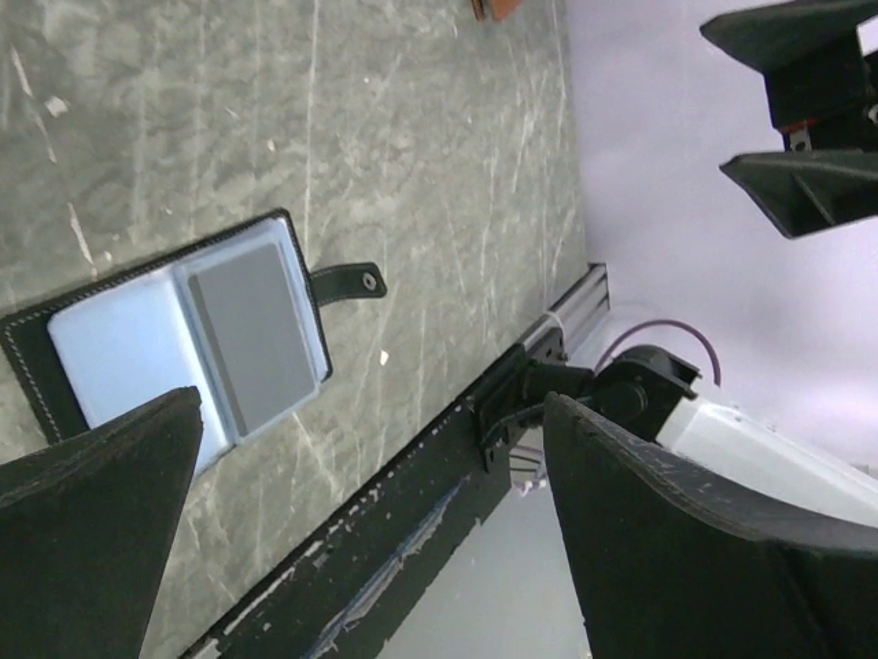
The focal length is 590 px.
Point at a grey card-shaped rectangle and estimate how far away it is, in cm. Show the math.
Pixel: (243, 298)
Edge pixels: (231, 260), (277, 415)
Apparent span = √((277 - 231)² + (415 - 260)²) = 162 px
Actual span ≈ 8.4 cm
Distance = focal length × actual span / apparent span = 590 × 8.4 / 162 = 30.6 cm
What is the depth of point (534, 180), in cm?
59.7
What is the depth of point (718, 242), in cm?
70.3
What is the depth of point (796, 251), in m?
0.66
